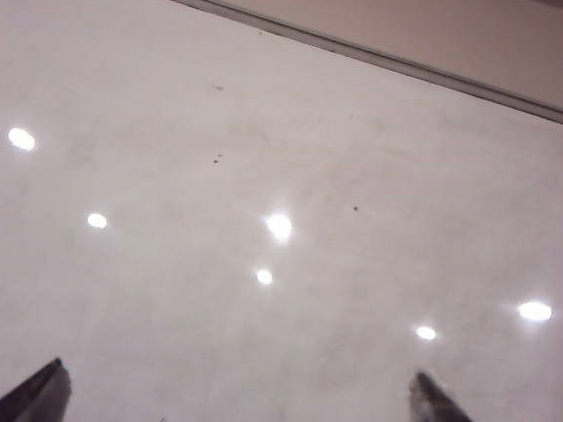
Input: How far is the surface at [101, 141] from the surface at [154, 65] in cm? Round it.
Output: 9 centimeters.
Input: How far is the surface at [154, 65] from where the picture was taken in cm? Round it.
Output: 40 centimeters.
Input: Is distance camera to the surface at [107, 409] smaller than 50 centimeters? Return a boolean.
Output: True
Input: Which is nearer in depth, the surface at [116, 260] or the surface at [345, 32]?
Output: The surface at [116, 260].
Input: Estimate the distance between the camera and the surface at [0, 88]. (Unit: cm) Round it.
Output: 38 centimeters.
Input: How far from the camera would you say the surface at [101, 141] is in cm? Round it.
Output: 37 centimeters.
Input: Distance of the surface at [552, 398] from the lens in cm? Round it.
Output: 35 centimeters.
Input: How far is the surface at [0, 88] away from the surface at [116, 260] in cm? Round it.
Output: 19 centimeters.
